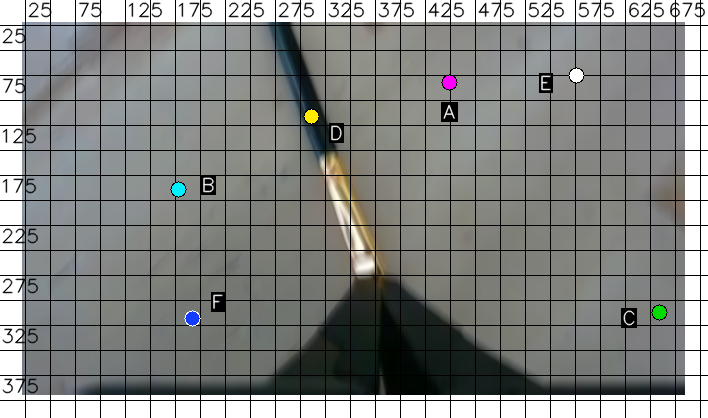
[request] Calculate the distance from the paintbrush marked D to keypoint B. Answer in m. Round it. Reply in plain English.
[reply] 0.04 m
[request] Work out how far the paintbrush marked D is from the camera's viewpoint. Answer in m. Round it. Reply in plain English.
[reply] It's about 0.10 m away.
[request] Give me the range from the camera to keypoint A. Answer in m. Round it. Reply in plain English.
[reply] Roughly 0.10 m from the viewpoint.
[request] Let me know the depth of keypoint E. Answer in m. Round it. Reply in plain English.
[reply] It's 0.10 m away.
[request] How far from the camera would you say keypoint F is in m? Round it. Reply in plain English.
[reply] Looks like 0.10 m.
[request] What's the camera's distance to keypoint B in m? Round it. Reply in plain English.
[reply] About 0.10 m.
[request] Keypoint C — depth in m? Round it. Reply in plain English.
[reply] I'd say 0.10 m.
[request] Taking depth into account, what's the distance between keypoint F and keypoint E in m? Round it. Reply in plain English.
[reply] The distance is about 0.11 m.
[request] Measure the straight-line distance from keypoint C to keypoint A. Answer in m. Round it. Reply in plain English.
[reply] I'd say 0.07 m.
